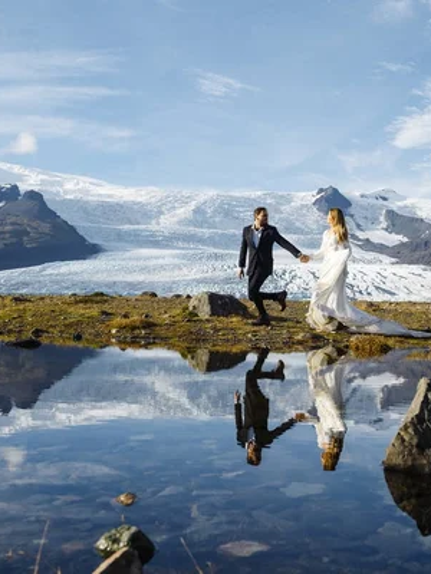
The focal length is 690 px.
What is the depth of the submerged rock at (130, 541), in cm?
394.1
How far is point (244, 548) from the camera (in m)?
4.113
